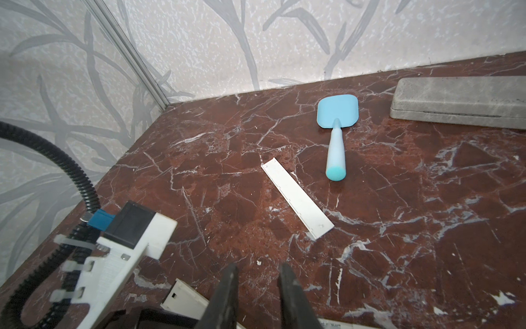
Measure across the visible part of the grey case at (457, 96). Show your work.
True size ~ 7.1 cm
Edges: (457, 76), (457, 124)
Size in the image = 124 - 76 = 48 px
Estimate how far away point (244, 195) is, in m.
0.308
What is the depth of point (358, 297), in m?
0.183
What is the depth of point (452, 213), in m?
0.204
